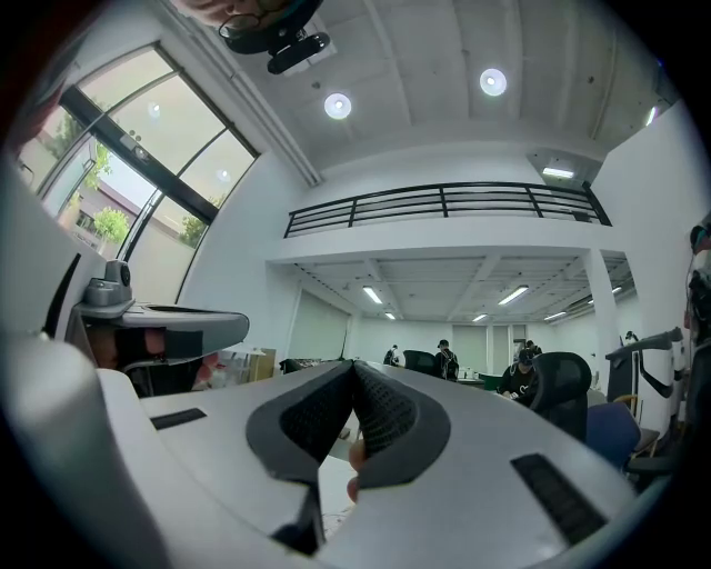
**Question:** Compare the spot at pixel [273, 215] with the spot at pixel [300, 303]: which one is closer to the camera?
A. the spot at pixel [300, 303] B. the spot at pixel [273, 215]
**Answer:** B

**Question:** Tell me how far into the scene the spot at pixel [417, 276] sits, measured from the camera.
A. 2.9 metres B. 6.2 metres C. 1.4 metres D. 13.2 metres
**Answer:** A

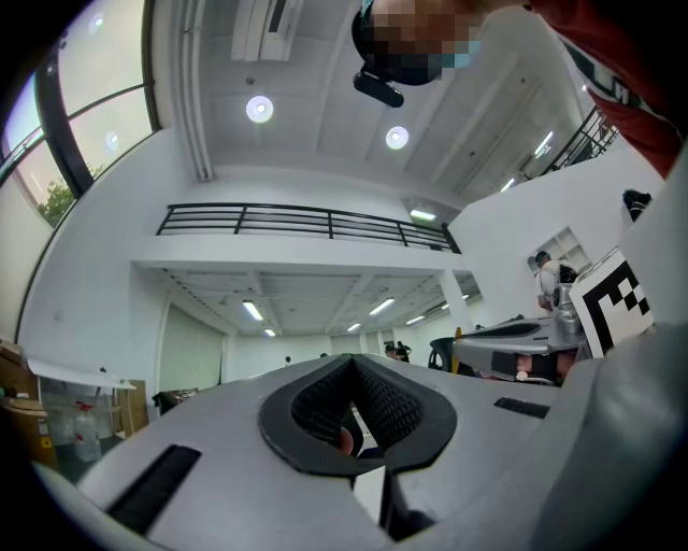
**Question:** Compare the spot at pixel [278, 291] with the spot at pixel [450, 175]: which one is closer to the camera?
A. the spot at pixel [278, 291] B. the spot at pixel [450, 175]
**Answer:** A

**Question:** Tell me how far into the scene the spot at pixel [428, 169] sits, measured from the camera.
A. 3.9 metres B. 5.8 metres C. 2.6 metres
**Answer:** A

